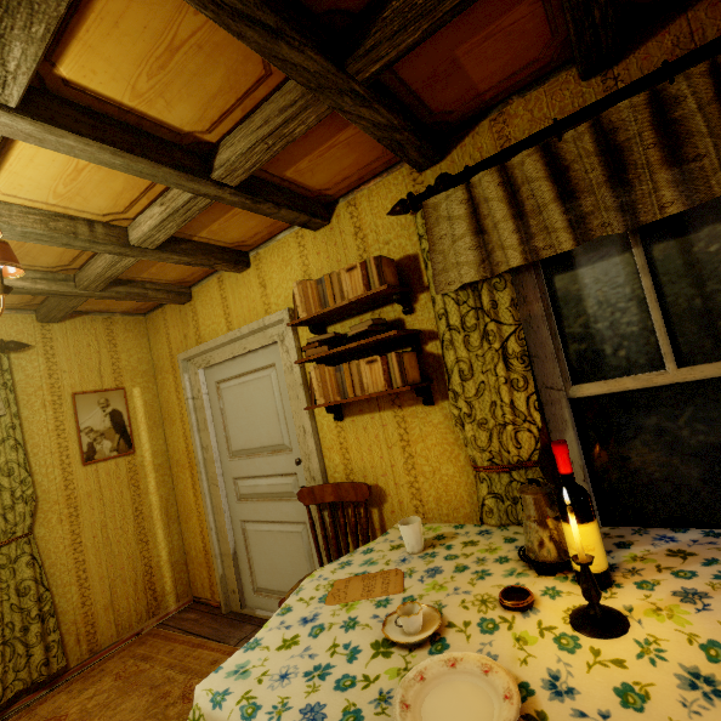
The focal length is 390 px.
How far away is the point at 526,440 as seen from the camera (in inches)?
70.9

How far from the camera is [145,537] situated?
367 cm

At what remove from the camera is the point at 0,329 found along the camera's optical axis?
3.18 meters

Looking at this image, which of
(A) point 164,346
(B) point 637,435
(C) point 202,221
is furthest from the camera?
(A) point 164,346

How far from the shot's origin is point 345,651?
48.9 inches

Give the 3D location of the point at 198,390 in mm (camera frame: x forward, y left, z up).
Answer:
(3612, 1481, -269)

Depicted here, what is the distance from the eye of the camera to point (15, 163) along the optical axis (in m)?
1.69

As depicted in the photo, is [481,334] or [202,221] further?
[202,221]

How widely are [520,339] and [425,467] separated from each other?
96cm

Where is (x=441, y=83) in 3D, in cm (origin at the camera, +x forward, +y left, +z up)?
(171, -36, 124)

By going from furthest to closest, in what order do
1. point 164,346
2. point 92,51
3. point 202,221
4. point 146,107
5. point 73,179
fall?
point 164,346, point 202,221, point 73,179, point 146,107, point 92,51

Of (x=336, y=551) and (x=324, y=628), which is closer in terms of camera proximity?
(x=324, y=628)

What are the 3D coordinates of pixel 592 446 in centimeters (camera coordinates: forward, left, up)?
(183, -111, -41)

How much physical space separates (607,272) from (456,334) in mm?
729

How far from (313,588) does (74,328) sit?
10.8ft

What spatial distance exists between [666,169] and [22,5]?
205cm

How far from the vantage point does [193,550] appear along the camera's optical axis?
151 inches

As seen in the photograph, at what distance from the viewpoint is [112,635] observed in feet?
10.9

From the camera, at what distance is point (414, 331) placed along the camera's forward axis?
7.14 feet

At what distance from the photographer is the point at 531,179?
165 cm

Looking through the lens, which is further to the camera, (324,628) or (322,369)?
(322,369)

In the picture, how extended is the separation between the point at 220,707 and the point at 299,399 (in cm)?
186

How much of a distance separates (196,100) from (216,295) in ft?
6.48
